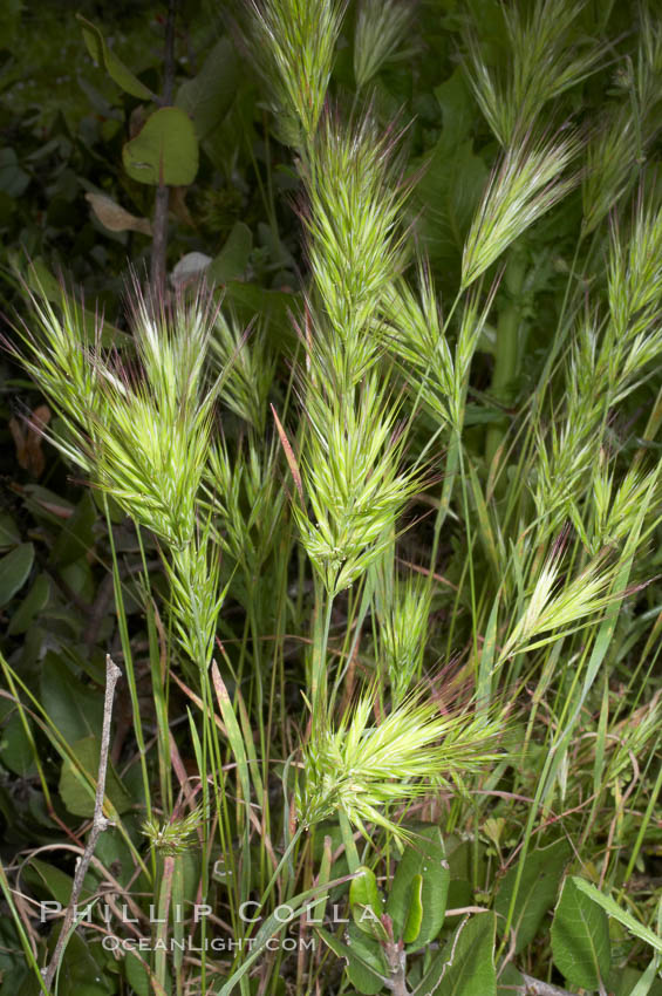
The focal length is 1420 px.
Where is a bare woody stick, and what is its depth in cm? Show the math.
Location: (96, 820)
Opposite edges: (49, 987), (115, 663)
Span in the image = sqrt((115 - 49)**2 + (987 - 663)**2) = 331 px
Actual span ~ 9.9 cm
Depth = focal length * actual span / span in the image = 1420 * 9.9 / 331 = 42.5 cm
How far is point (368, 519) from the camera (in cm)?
43.6
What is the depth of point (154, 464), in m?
0.428
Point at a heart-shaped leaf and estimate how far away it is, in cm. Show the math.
Location: (163, 150)
Opposite edges: (143, 182), (185, 113)
Span in the image = sqrt((185 - 143)**2 + (182 - 113)**2) = 81 px
Actual span ~ 3.6 cm
Depth = focal length * actual span / span in the image = 1420 * 3.6 / 81 = 63.1 cm
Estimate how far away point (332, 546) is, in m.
0.434
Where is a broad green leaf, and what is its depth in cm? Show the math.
Location: (428, 889)
Opposite edges: (416, 947), (428, 825)
Span in the image = sqrt((428 - 416)**2 + (947 - 825)**2) = 123 px
Actual span ~ 4.2 cm
Depth = focal length * actual span / span in the image = 1420 * 4.2 / 123 = 48.5 cm
